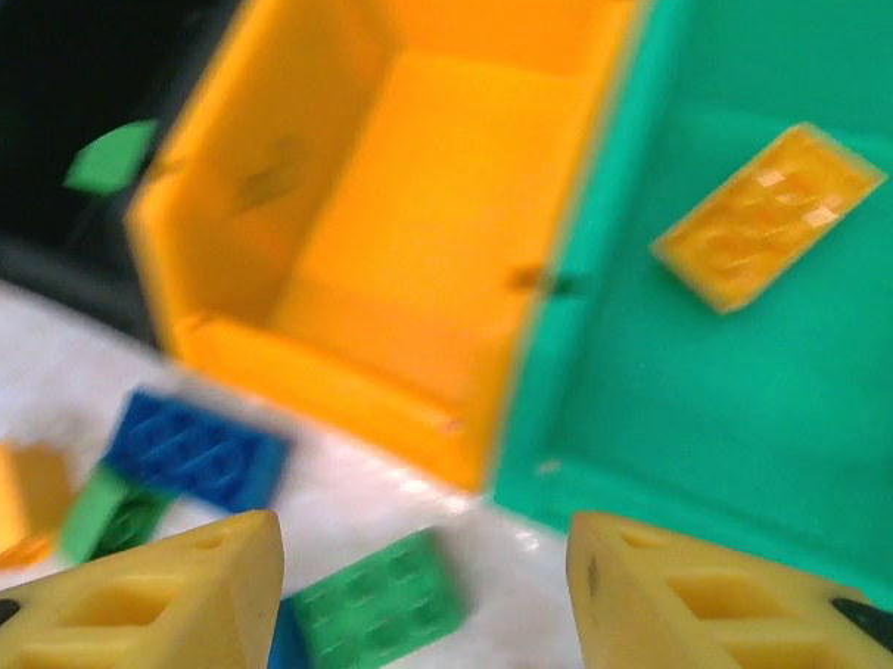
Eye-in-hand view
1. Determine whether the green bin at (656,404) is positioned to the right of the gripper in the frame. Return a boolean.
true
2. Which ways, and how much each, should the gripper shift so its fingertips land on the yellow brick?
right: 11.3 centimeters, up: 2.2 centimeters, forward: 11.3 centimeters
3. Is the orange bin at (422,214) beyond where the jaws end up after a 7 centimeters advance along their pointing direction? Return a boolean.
true
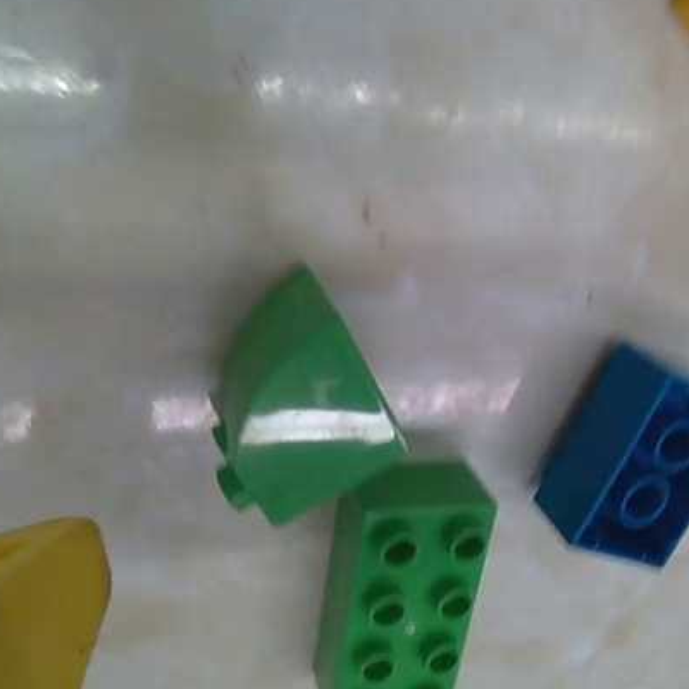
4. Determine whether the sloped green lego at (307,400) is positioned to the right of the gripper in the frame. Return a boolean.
false
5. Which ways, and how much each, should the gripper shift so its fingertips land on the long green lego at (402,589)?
left: 0.2 centimeters, down: 5.2 centimeters, forward: 4.0 centimeters
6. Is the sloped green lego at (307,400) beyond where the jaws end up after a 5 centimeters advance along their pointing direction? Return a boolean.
false
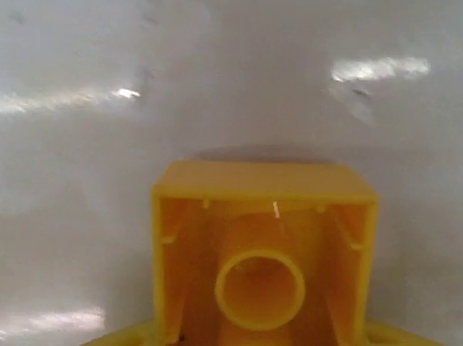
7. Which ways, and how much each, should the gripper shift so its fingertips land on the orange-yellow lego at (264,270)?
right: 0.3 centimeters, up: 2.2 centimeters, back: 0.4 centimeters
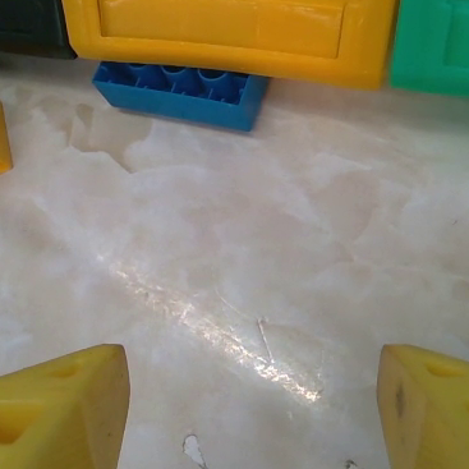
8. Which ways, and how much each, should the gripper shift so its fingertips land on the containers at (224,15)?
left: 0.9 centimeters, up: 4.8 centimeters, forward: 11.3 centimeters
